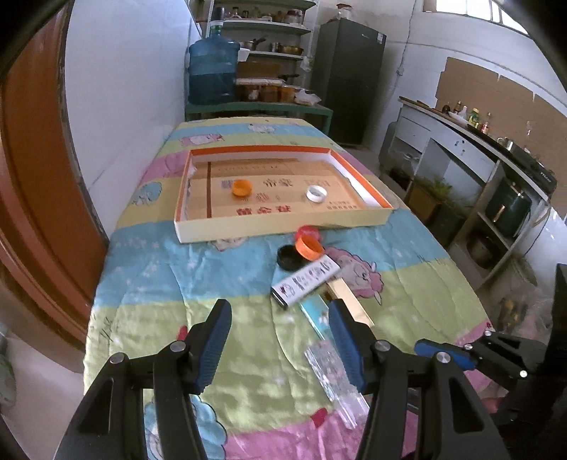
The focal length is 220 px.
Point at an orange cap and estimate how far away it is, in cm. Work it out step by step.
Location: (308, 246)
Opposite edges: (299, 237), (319, 257)
Size in pixels = √((319 - 299)² + (257 - 237)²) = 28 px
Actual size ≈ 3.0 cm
Depth = focal length × actual size / size in pixels = 220 × 3.0 / 28 = 23.6 cm
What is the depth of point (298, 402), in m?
0.14
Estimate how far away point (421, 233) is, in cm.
31.8
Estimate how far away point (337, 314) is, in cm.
10.4
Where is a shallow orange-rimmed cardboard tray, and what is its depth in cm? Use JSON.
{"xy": [280, 173], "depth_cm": 37.4}
